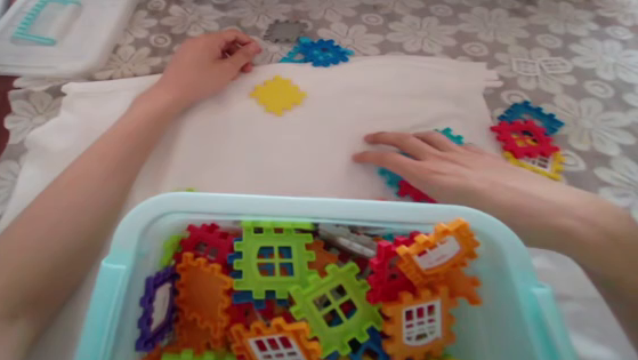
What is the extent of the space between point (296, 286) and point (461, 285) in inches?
4.29

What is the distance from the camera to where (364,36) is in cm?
46.1

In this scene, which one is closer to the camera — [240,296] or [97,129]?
[240,296]

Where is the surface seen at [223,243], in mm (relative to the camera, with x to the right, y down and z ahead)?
(-71, 60, 287)

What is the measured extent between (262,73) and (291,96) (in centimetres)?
5.1

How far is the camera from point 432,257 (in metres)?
0.272

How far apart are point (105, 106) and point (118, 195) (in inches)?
5.57

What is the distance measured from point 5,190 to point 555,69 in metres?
0.658

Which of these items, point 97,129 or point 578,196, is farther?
point 97,129

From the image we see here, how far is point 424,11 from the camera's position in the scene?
48.8cm

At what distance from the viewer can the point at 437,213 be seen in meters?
0.256

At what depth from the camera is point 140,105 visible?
31.5 centimetres

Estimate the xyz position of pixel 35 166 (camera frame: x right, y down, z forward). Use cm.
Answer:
(-28.4, -1.0, 33.4)

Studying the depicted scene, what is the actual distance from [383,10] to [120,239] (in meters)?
0.496

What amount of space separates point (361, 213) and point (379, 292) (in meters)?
0.059

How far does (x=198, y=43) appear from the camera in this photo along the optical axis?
0.335 metres

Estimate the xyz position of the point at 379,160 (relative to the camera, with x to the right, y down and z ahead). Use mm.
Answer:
(55, -26, 360)

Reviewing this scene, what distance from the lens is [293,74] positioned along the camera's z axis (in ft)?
1.331

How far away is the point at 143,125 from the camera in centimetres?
31.6

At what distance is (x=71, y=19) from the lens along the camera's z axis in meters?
0.398
